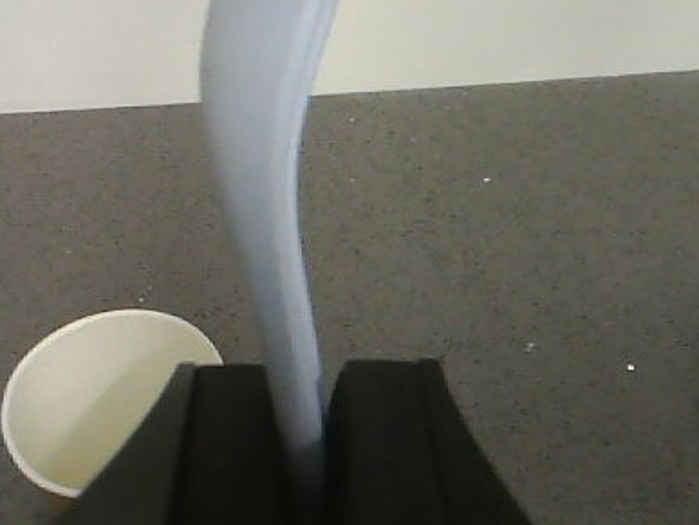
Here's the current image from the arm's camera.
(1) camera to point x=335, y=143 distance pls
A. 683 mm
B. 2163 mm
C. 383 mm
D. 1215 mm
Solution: A
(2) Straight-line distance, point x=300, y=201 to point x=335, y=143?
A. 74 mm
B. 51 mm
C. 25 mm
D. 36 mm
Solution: A
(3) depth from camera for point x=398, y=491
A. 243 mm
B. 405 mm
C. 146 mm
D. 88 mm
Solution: D
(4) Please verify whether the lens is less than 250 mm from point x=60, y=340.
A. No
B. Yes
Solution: A
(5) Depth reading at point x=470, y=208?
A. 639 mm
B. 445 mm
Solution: A
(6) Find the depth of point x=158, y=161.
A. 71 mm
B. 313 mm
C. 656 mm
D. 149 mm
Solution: C
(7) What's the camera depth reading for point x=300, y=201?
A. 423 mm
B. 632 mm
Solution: B
